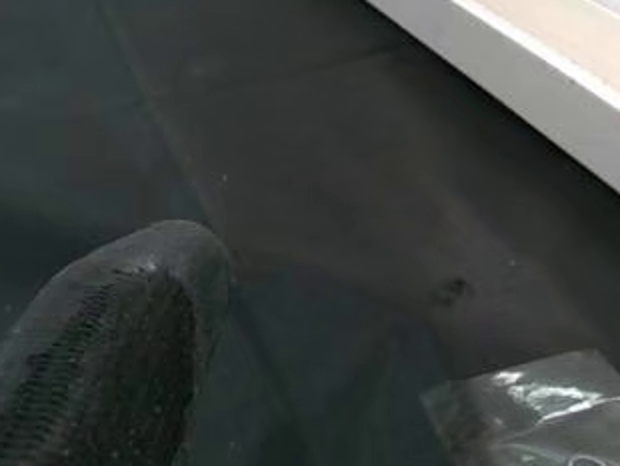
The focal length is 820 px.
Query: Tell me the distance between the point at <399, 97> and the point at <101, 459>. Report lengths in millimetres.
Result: 293 mm
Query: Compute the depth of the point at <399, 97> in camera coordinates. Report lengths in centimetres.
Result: 34.9 cm
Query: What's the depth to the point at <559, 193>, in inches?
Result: 11.4 in
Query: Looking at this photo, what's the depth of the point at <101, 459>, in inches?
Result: 2.8 in
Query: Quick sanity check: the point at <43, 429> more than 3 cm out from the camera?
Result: yes
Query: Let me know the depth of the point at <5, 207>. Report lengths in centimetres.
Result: 32.0 cm
